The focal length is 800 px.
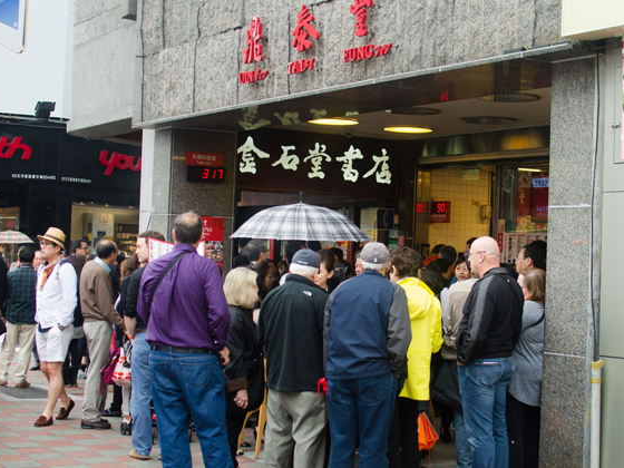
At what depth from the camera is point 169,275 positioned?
5914 millimetres

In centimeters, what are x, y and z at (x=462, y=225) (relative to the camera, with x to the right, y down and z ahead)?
(246, -14, 1305)

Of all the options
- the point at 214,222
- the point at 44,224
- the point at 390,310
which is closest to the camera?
the point at 390,310

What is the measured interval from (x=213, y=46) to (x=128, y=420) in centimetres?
462

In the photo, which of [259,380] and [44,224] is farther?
[44,224]

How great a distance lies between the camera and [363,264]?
6165mm

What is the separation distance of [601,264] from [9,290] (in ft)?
26.9

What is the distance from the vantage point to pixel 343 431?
6.05 metres

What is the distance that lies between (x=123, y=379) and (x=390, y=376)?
10.8 feet

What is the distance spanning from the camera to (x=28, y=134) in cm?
2146

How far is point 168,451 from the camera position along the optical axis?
19.4 ft

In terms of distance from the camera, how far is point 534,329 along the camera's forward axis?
6472 mm

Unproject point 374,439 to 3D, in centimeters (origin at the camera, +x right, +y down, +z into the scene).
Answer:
(47, 153, 596)

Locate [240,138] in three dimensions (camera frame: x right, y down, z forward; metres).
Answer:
(-1.08, -1.43, 12.01)

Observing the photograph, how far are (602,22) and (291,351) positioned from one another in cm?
330

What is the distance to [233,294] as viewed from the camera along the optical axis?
631 centimetres

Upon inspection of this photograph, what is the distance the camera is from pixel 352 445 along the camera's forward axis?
6.07m

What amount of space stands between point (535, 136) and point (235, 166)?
14.4 feet

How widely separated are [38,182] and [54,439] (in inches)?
589

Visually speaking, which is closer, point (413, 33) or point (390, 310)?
point (390, 310)

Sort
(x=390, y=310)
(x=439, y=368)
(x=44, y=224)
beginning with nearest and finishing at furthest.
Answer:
(x=390, y=310), (x=439, y=368), (x=44, y=224)

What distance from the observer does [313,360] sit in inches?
243

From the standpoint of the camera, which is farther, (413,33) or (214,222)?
(214,222)
